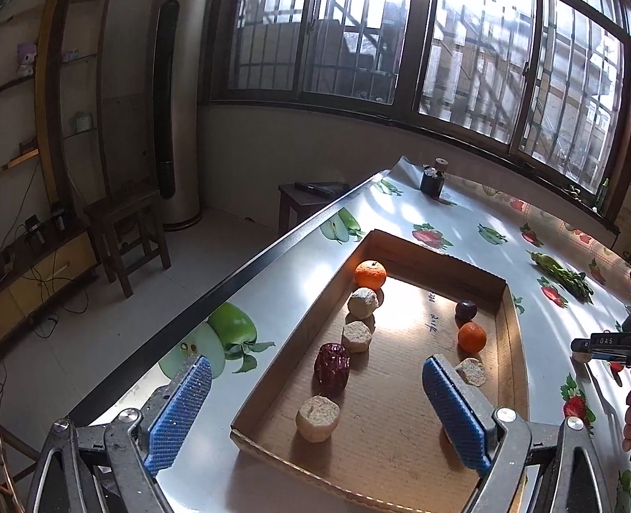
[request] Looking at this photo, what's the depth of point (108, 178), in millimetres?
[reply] 1347 millimetres.
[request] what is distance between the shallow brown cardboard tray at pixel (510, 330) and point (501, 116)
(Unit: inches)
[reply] 54.0 inches.
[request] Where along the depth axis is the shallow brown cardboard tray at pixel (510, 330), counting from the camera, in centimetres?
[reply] 24.7 centimetres.
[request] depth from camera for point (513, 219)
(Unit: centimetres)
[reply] 60.5 centimetres.
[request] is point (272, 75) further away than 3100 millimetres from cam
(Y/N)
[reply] N.
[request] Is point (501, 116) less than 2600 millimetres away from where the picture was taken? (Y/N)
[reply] Y.
